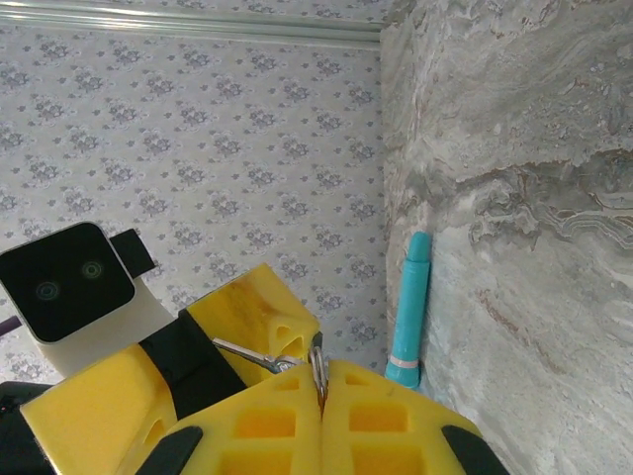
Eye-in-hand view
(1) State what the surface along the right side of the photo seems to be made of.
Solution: It seems to be made of grey marble or a marble-look material.
(2) From this vantage point, how far off is the spot seen at 316,358? Tell me briefly.
Solution: 91 mm or so.
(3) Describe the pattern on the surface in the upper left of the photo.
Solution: It has a repeating pattern of small grey-purple flower clusters on a pale background.
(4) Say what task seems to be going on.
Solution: Handling a small shiny object with two grippers
